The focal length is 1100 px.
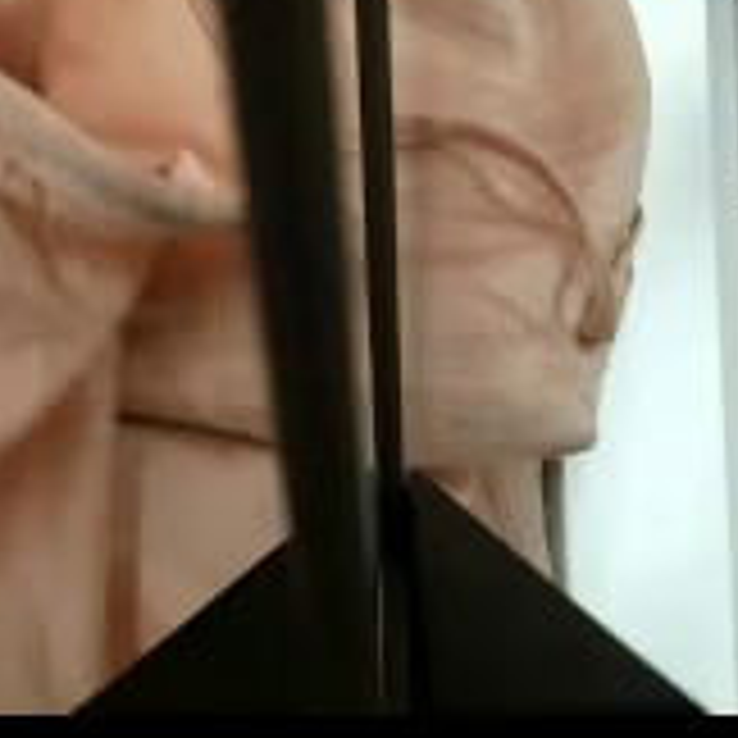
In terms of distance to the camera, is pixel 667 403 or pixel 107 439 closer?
pixel 107 439

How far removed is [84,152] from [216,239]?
0.036 meters

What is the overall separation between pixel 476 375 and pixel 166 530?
7.2cm

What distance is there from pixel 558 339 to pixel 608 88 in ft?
0.255

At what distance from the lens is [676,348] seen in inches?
13.16

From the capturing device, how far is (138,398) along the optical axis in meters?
0.206

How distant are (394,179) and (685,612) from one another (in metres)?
0.183

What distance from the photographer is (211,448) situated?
0.214 metres

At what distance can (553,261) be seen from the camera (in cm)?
24.5

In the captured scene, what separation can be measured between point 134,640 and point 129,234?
7.6cm

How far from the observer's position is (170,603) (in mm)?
209

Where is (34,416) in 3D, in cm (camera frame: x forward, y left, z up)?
(18.3, 5.6, -0.8)

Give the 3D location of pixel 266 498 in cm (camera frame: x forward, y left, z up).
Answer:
(21.9, 2.0, -2.6)

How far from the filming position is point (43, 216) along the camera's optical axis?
0.179 metres

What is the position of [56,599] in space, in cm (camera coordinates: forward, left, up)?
(19.0, 5.4, -4.0)

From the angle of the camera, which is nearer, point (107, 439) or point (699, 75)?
point (107, 439)

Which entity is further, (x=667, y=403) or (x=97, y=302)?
(x=667, y=403)

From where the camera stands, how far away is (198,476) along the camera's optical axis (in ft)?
0.699

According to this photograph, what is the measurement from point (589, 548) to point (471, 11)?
156 mm

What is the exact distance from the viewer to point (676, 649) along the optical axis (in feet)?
1.104

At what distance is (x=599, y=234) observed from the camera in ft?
0.822
